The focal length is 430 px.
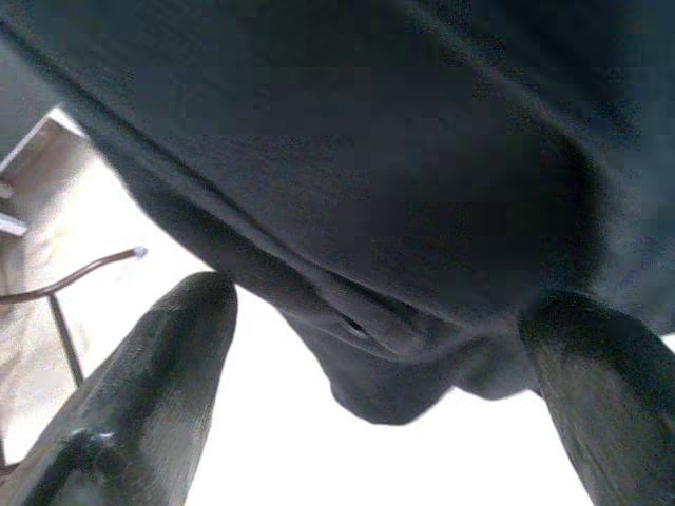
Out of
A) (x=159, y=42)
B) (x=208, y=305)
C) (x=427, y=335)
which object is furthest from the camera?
(x=427, y=335)

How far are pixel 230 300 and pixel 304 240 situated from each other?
2.1 centimetres

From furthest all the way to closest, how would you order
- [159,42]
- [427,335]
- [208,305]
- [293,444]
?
[293,444], [427,335], [208,305], [159,42]

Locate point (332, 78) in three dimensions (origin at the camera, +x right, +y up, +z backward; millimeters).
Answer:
(-1, 27, -67)

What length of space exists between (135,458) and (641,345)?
3.10 inches

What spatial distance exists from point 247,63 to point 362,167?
0.03 meters

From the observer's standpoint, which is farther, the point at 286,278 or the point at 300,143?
the point at 286,278

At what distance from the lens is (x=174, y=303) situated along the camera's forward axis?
0.08 metres

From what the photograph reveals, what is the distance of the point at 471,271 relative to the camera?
9.2 centimetres

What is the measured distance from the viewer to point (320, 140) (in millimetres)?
73

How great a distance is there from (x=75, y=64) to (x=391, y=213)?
0.195 feet

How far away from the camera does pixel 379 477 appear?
0.70m

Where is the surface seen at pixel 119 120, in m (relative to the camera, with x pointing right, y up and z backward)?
(-0.039, 0.023, -0.075)

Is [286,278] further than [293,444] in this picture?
No

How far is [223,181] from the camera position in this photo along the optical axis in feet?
0.25

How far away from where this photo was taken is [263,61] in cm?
6.4

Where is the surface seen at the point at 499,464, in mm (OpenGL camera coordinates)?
(234, -315, -636)

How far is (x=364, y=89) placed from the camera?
68 millimetres

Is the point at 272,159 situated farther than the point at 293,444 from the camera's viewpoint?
No

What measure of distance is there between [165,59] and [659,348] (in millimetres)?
90

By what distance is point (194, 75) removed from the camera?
6.5 cm

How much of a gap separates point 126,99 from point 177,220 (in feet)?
0.10

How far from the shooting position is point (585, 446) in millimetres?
74
